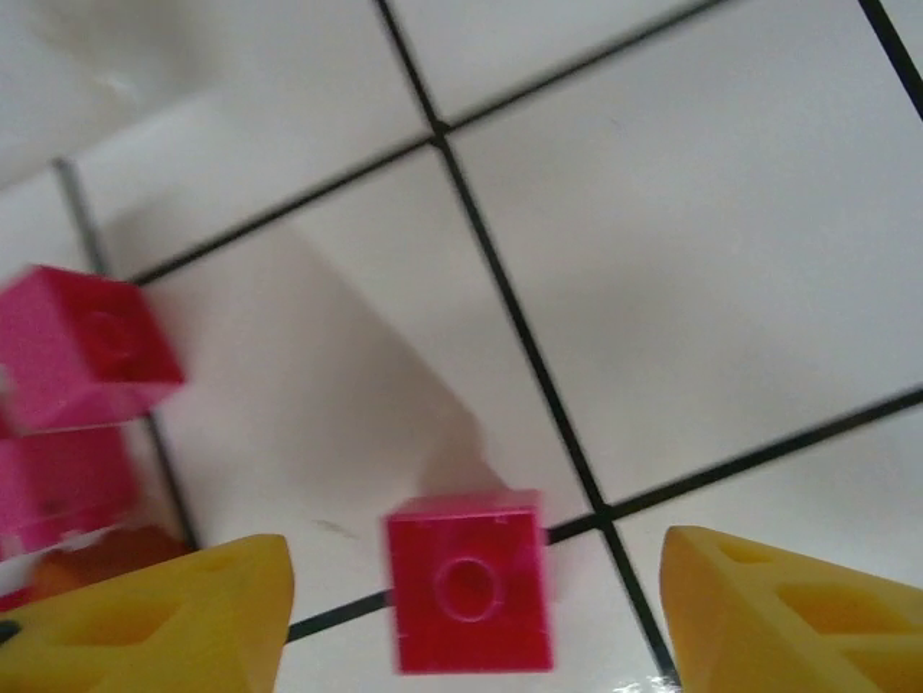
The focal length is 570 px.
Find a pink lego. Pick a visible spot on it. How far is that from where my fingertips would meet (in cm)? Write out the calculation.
Where the fingertips would meet: at (473, 563), depth ~ 9.3 cm
Pink lego: at (470, 599), depth ~ 11.3 cm
Forward = object depth - fingertip depth = 11.3 - 9.3 = 2.0 cm
Right of the fingertips ~ 0.0 cm
Down from the fingertips ~ 1.5 cm
Total distance = sqrt(forward**2 + right**2 + down**2) = sqrt(2.0**2 + 0.0**2 + 1.5**2) = 2.5 cm
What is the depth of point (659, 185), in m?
0.132
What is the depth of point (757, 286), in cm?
12.7
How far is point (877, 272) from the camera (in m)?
0.123
